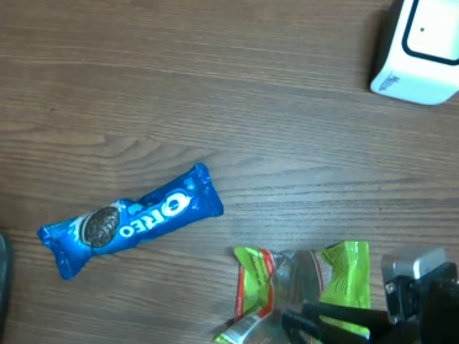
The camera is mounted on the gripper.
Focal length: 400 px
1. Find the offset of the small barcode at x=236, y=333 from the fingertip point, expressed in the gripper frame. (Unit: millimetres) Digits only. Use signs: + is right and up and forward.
31, -256, 209
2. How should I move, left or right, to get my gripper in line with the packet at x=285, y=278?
right
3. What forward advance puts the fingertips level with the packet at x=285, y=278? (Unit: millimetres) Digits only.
247
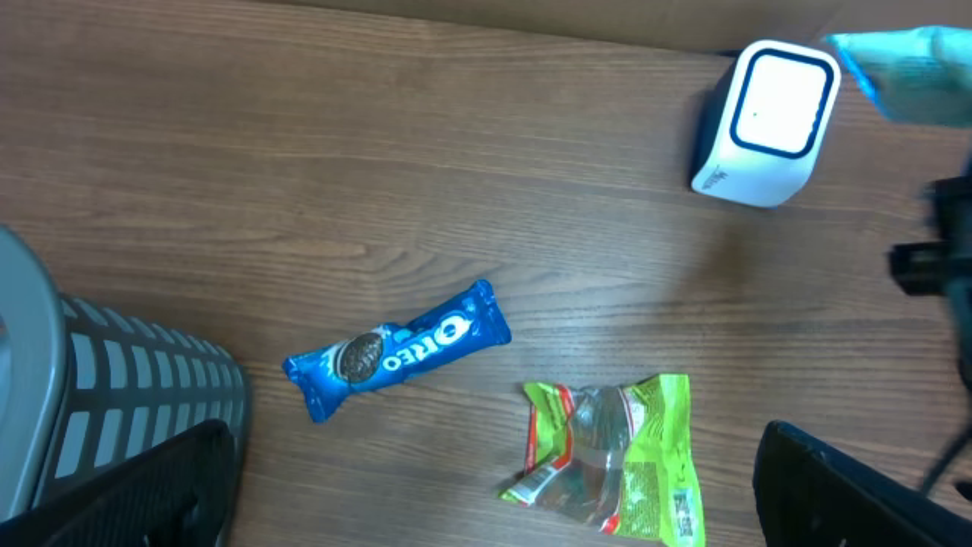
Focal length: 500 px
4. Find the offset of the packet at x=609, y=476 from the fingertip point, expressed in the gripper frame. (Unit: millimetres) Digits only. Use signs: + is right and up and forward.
95, -240, 207
